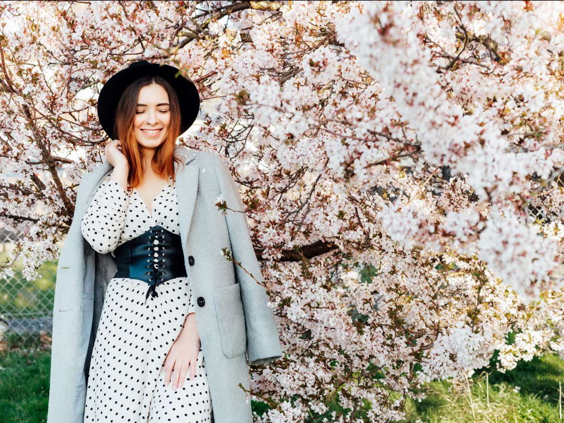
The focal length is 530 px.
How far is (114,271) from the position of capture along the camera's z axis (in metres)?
2.41

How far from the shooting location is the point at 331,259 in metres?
2.90

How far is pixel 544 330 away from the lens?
114 inches

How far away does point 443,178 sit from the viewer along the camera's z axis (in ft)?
9.82

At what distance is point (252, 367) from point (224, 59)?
1571 mm

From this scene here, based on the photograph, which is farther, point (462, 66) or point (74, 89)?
point (74, 89)

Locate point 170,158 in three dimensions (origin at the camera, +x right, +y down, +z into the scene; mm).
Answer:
(-496, -237, 2331)

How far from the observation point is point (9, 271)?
2.79 meters

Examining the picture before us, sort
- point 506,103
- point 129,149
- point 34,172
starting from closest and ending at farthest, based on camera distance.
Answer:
point 506,103, point 129,149, point 34,172

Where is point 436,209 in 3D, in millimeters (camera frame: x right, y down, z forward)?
(713, -8, 2431)

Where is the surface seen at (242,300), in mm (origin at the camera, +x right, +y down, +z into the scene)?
(-169, 379, 2228)

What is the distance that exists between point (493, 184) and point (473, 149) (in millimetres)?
93

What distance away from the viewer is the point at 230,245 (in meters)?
2.23

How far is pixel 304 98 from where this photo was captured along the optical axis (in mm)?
1840

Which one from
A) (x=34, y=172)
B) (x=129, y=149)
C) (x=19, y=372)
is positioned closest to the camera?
(x=129, y=149)

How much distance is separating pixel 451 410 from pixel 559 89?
7.24 ft

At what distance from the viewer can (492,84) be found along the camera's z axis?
5.46 ft

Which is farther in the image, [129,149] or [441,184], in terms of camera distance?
[441,184]

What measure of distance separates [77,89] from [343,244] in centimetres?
187

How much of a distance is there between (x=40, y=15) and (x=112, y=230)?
5.72 feet

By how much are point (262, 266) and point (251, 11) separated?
60.2 inches

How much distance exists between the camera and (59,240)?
2794 mm

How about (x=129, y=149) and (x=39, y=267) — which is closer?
(x=129, y=149)
